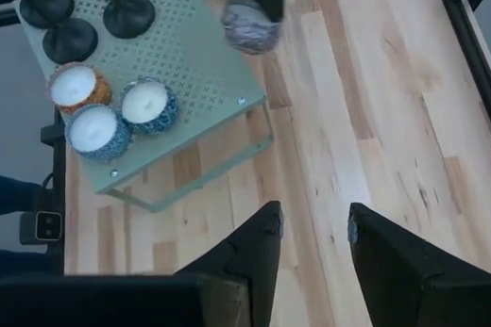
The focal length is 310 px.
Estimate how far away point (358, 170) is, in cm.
49.9
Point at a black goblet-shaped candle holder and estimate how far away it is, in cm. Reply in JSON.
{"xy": [129, 11], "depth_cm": 39.4}
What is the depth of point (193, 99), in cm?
37.5
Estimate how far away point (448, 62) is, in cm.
54.1
